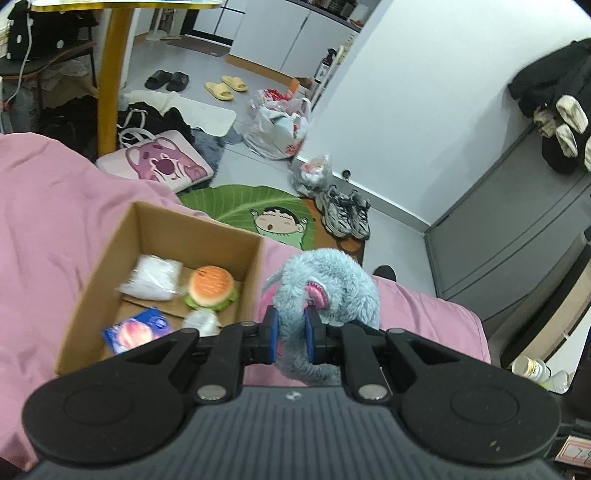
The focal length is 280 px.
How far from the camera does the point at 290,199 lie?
1.191 meters

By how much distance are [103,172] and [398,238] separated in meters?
1.362

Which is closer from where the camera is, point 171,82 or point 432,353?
point 432,353

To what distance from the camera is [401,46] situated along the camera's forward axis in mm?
816

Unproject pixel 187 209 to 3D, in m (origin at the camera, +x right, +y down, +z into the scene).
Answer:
(-0.155, -0.056, 0.388)

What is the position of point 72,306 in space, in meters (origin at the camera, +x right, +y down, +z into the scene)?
(-0.253, 0.067, 0.238)

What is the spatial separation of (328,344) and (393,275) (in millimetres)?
1097

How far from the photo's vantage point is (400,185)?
1.343 meters

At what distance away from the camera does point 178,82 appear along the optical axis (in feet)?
4.379

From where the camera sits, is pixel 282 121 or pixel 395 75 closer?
pixel 395 75

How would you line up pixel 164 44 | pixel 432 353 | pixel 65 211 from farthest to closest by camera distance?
pixel 164 44
pixel 65 211
pixel 432 353

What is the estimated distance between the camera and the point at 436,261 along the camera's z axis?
1.388 meters

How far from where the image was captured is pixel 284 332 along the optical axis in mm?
135

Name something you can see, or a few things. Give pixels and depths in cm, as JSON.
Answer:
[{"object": "blue packet", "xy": [137, 330], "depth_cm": 23.9}, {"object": "pink bedsheet", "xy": [55, 229], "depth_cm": 26.6}, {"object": "open cardboard box", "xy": [110, 254], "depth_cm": 22.5}, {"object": "green leaf rug", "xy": [254, 211], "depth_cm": 106.8}, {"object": "pink bear cushion", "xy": [158, 167], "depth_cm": 85.3}, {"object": "burger toy", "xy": [211, 285], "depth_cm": 29.0}]

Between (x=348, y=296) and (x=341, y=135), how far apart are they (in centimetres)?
119.3

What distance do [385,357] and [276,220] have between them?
3.307 ft

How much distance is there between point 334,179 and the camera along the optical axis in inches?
50.53

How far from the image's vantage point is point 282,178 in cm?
125.9
